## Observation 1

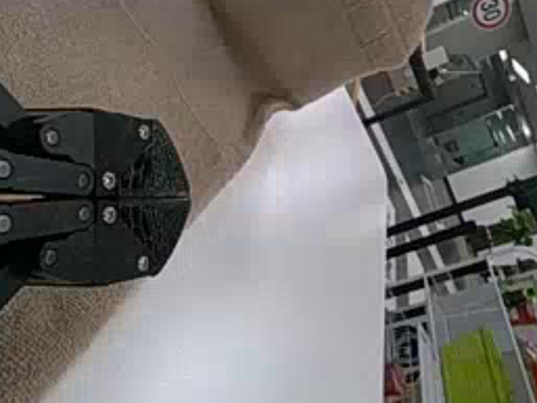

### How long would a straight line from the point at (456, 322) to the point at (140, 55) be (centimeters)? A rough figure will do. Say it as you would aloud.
One hundred ninety-three centimetres

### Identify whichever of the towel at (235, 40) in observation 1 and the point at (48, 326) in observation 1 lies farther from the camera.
The towel at (235, 40) in observation 1

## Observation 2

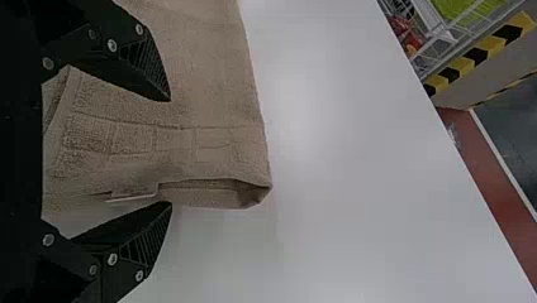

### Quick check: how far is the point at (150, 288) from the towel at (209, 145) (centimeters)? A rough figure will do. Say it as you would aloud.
Eleven centimetres

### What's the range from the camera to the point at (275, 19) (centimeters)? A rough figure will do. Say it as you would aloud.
Thirty-nine centimetres

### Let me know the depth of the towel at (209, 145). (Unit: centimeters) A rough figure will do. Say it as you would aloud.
Twenty-three centimetres

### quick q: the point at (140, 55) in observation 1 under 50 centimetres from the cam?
Yes

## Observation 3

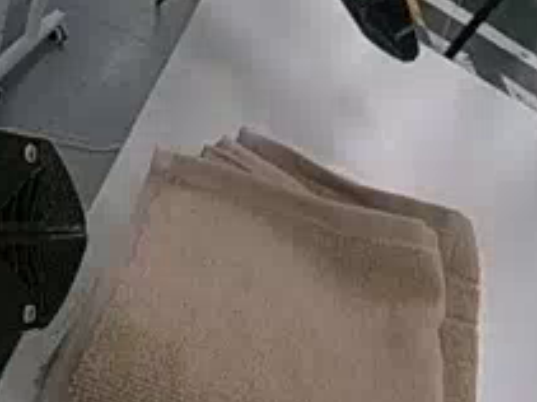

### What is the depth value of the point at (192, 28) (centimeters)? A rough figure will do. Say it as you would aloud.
Forty-nine centimetres

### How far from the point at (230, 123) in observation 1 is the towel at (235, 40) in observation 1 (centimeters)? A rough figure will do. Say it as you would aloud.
Eight centimetres

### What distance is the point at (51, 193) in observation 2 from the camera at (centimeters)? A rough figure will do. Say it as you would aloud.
Eighteen centimetres

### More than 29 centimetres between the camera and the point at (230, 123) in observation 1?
Yes

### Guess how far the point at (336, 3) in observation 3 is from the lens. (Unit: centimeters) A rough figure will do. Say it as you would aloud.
Seventy-five centimetres

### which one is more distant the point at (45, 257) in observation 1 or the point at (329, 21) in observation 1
The point at (329, 21) in observation 1

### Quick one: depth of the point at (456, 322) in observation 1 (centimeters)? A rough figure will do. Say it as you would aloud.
One hundred ninety centimetres

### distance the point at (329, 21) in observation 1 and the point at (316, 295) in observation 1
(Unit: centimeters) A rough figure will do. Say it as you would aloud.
Twenty-seven centimetres

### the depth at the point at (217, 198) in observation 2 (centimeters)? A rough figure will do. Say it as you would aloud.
Twenty-one centimetres

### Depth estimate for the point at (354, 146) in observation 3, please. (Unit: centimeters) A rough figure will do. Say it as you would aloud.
Forty-nine centimetres

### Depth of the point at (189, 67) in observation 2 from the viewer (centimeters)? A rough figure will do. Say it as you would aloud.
Twenty-six centimetres

